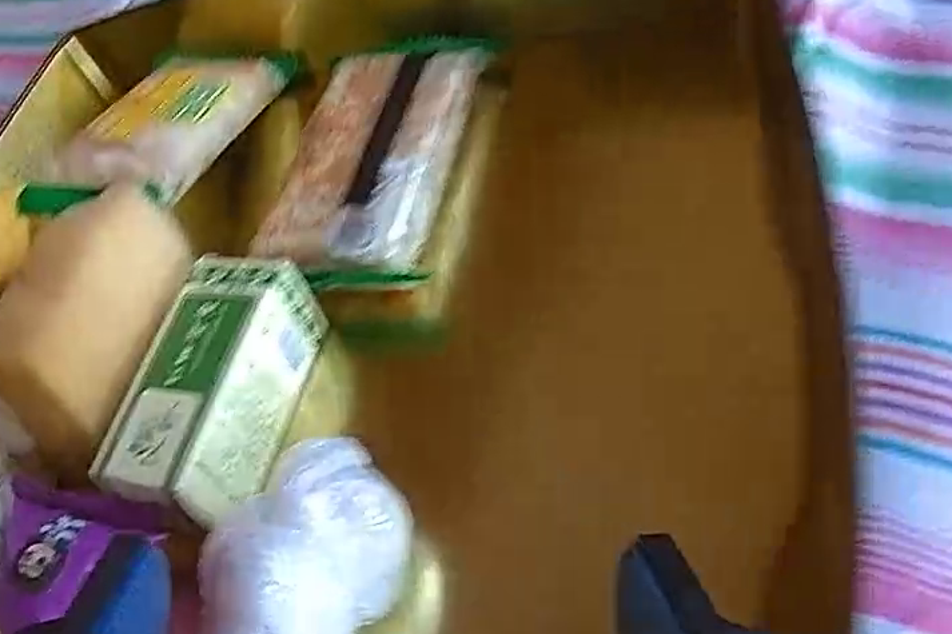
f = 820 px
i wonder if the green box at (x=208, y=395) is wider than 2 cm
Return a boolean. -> True
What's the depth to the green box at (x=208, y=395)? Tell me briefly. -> From the lens, the green box at (x=208, y=395) is about 197 mm away.
